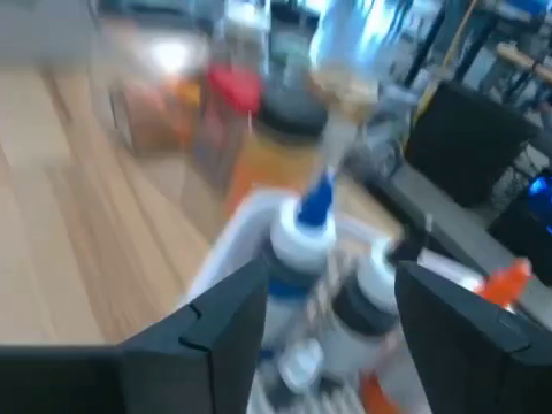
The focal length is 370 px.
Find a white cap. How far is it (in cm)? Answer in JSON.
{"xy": [300, 360], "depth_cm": 18.2}
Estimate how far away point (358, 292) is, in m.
0.16
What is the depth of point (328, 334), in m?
0.18
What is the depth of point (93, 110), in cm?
34.2
